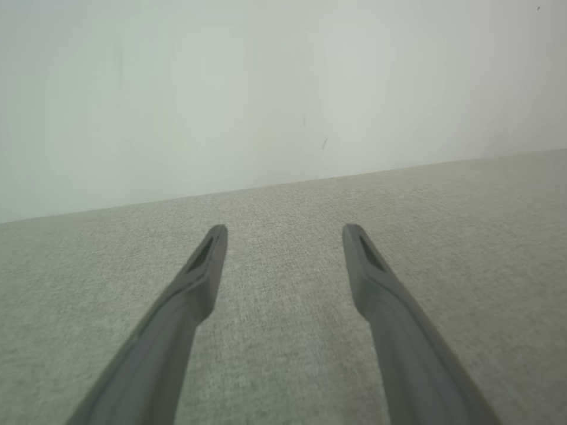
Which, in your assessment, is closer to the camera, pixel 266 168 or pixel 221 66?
pixel 221 66

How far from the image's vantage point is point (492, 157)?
0.598m

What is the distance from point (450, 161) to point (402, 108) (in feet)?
0.549

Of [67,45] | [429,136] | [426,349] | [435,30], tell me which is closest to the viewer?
[426,349]

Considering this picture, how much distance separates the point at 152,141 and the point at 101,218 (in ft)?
0.418

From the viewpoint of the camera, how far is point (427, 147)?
1.803 ft

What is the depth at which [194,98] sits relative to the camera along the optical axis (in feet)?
1.316

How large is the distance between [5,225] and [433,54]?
0.707 metres

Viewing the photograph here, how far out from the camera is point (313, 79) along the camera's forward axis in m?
0.437

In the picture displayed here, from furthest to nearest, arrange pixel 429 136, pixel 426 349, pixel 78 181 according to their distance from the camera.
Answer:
pixel 429 136
pixel 78 181
pixel 426 349

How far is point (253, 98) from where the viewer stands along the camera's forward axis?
424mm

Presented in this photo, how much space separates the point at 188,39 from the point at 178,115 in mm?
97

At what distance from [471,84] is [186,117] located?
1.628 ft

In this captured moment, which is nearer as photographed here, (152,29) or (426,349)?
(426,349)

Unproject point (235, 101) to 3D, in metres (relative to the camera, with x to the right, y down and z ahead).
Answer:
(-0.069, -0.160, 0.418)

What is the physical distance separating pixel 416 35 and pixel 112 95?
0.455 meters

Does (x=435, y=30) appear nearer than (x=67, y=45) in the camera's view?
No

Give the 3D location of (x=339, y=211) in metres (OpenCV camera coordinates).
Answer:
(0.074, -0.001, 0.376)

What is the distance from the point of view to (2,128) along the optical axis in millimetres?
348

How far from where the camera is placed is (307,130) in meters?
0.469

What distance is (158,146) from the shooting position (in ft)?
1.359

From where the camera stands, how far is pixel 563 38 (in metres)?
0.521

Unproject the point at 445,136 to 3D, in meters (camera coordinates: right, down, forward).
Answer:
(0.308, -0.145, 0.549)
